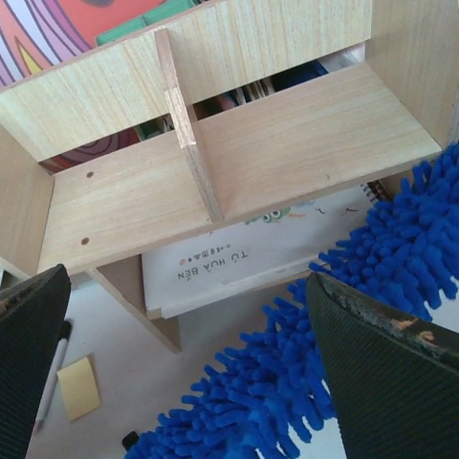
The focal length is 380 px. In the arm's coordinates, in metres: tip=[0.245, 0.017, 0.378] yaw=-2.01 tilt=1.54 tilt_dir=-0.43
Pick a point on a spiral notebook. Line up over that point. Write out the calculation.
Spiral notebook: at (193, 273)
Spot straight below the gripper: (257, 384)
Offset right in the picture ≈ -0.077 m
Offset up in the picture ≈ 0.156 m
Picture right, in the arm's axes = (cos(yaw), sin(yaw)) = (cos(-2.01), sin(-2.01)) = (-0.425, -0.905)
Picture up, in the arm's axes = (-sin(yaw), cos(yaw)) = (0.905, -0.425)
Move = offset right · picture right + offset up · picture up = -0.077 · (-0.425, -0.905) + 0.156 · (0.905, -0.425) = (0.174, 0.003) m
Goal = tip + move = (0.245, 0.017) + (0.174, 0.003) = (0.419, 0.020) m
Length of the move = √(0.174² + 0.003²) = 0.174 m
Lined up before the move (within 0.02 m)? 0.174 ≥ 0.02, so no
